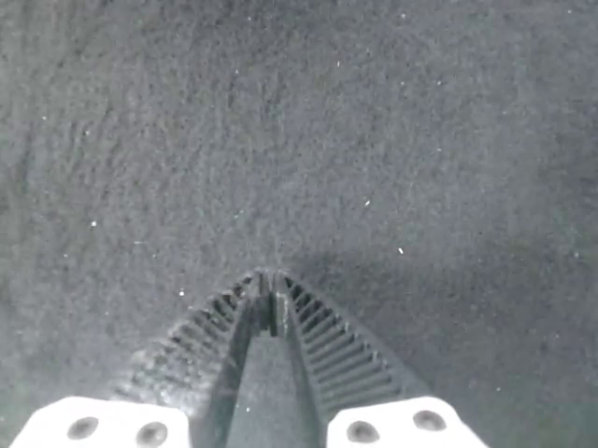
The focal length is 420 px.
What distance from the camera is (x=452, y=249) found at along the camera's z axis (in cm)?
14.6

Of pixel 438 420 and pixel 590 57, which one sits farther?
pixel 590 57

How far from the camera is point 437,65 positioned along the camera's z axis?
15.6 cm

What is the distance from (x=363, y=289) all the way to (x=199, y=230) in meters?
0.059

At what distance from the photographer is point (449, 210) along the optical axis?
5.92 inches

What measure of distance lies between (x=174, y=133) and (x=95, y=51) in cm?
4.4

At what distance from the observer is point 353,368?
89 millimetres

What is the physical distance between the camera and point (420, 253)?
0.146 meters

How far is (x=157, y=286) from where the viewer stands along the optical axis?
5.51 inches

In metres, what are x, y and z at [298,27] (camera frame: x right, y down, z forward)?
(0.002, -0.069, 0.155)

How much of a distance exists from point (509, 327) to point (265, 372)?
8.5 cm

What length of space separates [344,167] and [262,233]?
39 millimetres

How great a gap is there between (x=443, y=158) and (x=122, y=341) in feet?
0.417

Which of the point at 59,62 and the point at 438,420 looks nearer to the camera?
the point at 438,420

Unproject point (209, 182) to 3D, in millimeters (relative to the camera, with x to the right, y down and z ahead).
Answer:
(-28, -12, 144)

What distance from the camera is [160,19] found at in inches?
6.00

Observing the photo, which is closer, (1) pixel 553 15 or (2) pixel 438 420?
(2) pixel 438 420

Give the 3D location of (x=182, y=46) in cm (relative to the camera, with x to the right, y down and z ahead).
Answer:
(-4.0, -6.2, 15.5)

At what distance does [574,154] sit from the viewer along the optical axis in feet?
0.506

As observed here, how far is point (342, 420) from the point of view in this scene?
7.4 centimetres

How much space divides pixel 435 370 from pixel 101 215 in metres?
0.125
